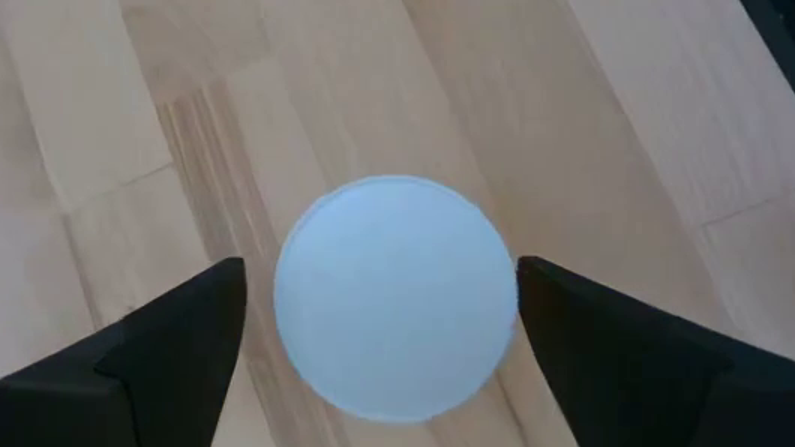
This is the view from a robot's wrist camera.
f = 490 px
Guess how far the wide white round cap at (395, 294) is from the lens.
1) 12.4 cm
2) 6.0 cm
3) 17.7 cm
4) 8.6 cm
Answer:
4
